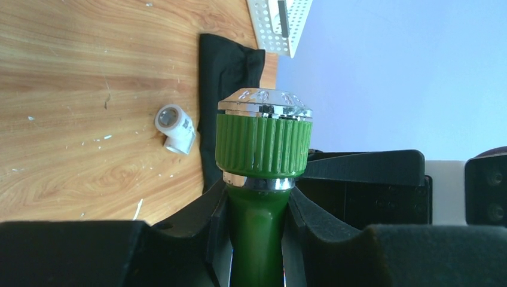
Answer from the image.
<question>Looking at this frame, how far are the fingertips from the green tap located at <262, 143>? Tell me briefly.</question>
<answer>From the end effector fingertips to the green tap located at <262, 143> it is 0.061 m.</answer>
